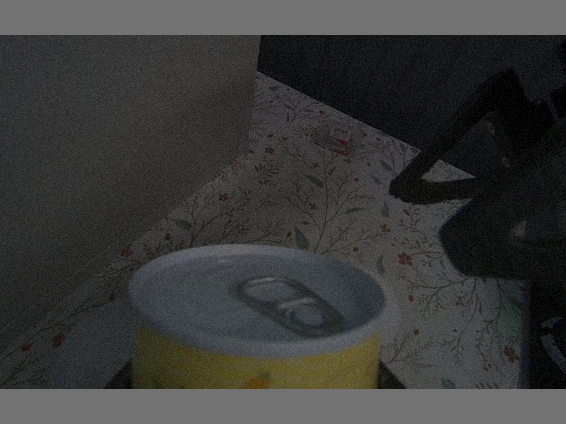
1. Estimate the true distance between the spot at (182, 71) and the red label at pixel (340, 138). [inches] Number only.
11.4
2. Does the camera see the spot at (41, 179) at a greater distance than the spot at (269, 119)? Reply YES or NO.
NO.
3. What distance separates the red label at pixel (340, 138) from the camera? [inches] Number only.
17.8
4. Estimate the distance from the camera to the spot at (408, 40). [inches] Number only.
19.7
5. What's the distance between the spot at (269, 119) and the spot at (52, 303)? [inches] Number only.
16.4
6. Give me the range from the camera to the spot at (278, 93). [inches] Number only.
22.1
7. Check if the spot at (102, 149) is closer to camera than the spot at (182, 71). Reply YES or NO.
YES.
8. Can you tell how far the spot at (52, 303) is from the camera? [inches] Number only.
8.8
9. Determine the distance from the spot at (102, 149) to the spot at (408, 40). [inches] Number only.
21.0
